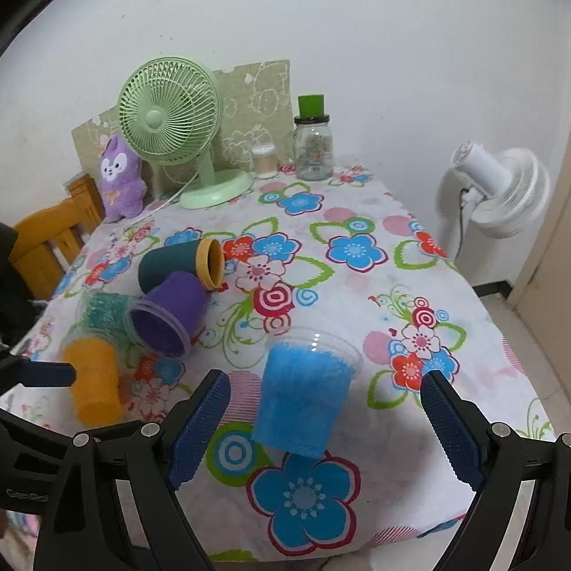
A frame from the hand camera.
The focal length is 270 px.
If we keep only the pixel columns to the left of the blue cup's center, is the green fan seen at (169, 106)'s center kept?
Yes
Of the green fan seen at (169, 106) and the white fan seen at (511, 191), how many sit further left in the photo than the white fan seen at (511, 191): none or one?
One
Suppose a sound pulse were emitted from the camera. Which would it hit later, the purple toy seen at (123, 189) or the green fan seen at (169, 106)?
The purple toy
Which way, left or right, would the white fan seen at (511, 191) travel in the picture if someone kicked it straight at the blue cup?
Left
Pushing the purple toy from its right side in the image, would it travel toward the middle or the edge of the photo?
The edge
